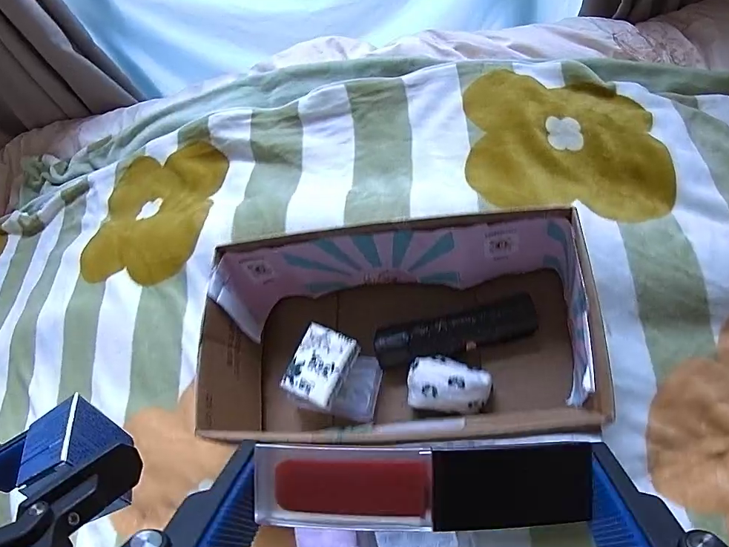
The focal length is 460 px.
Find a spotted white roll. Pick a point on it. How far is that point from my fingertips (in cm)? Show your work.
Where the fingertips would meet: pixel (424, 454), depth ≈ 12.9 cm
Spotted white roll: pixel (446, 384), depth ≈ 37.4 cm
Forward = object depth - fingertip depth = 37.4 - 12.9 = 24.5 cm
Right of the fingertips ≈ 2.1 cm
Down from the fingertips ≈ 0.9 cm
Total distance = √(forward² + right² + down²) = √(24.5² + 2.1² + 0.9²) = 24.6 cm
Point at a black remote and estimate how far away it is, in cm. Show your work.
Position in the image: (457, 330)
Opposite edges: (374, 353), (537, 312)
Span in pixels = √((537 - 374)² + (353 - 312)²) = 168 px
Real span ≈ 14.9 cm
Distance = focal length × real span / span in pixels = 460 × 14.9 / 168 = 40.8 cm
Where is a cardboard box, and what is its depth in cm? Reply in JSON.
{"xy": [213, 371], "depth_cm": 36.5}
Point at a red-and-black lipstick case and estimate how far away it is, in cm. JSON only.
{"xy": [424, 484], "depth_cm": 10.1}
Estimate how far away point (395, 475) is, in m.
0.102
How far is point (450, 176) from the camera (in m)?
0.487
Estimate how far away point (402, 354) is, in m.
0.403
